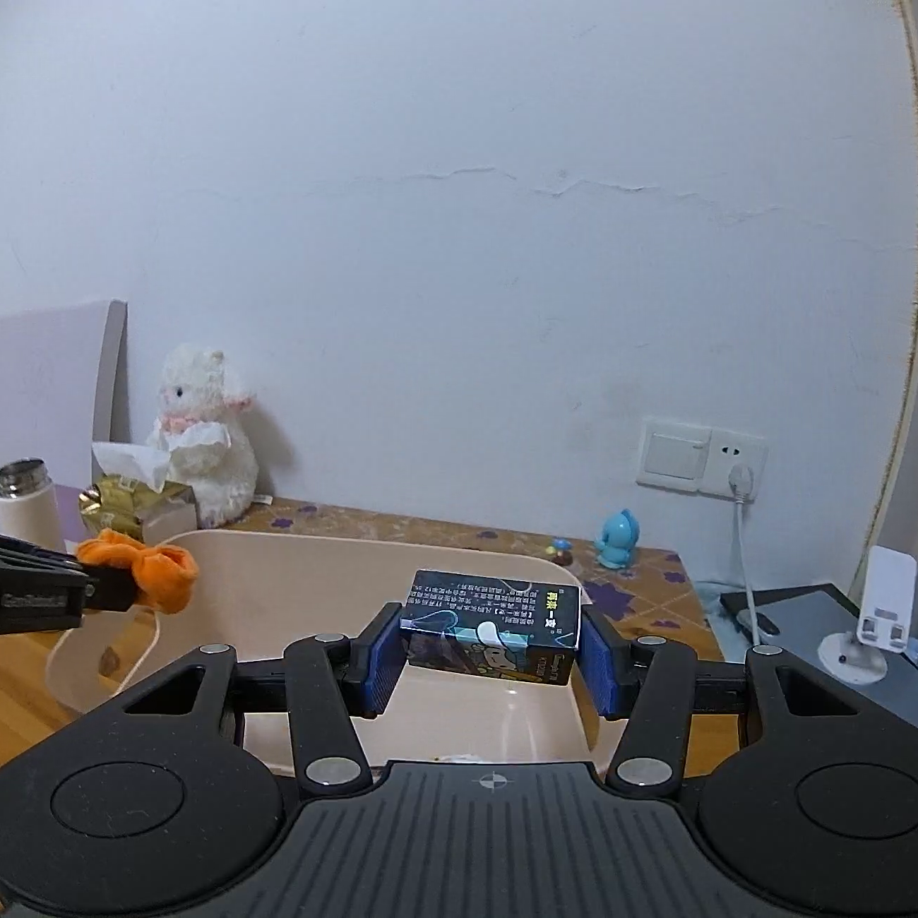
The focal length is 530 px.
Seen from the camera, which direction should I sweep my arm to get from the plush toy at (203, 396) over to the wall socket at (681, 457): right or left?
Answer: right
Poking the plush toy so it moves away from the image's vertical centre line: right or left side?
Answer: right
